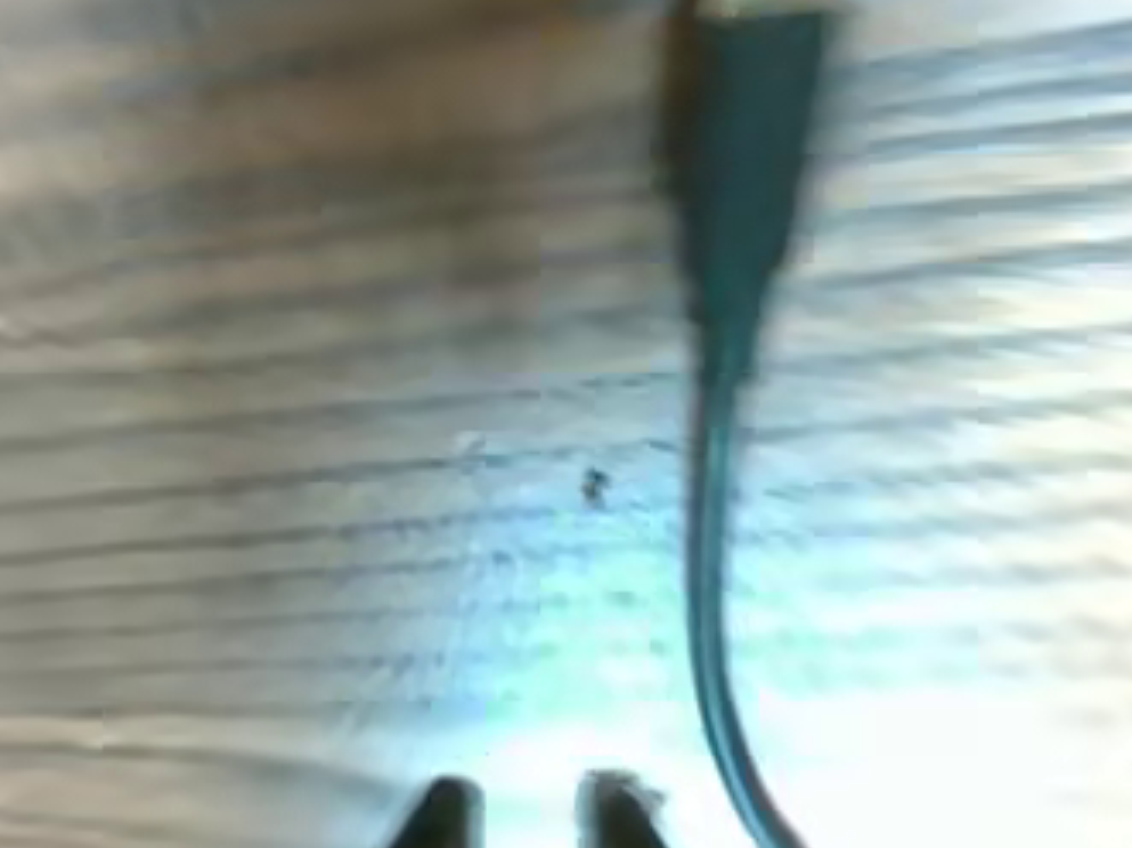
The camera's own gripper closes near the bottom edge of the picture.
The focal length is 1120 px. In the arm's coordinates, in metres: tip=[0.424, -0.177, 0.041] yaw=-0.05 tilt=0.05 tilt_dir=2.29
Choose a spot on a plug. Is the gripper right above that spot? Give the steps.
Plug: pixel (757, 32)
Spot straight below the gripper: (549, 574)
Error right in the picture: about 0.019 m
Error up in the picture: about 0.062 m
Picture right, in the arm's axes = (cos(yaw), sin(yaw)) = (cos(-0.05), sin(-0.05)) = (0.999, -0.050)
Picture up, in the arm's axes = (-sin(yaw), cos(yaw)) = (0.050, 0.999)
Move = error right * picture right + error up * picture up = 0.019 * (0.999, -0.050) + 0.062 * (0.050, 0.999) = (0.022, 0.061) m
Goal = tip + move = (0.424, -0.177) + (0.022, 0.061) = (0.446, -0.116) m
Distance to move = sqrt(0.022^2 + 0.061^2) = 0.065 m
Lined up (within 0.02 m)? 0.065 >= 0.02, so no
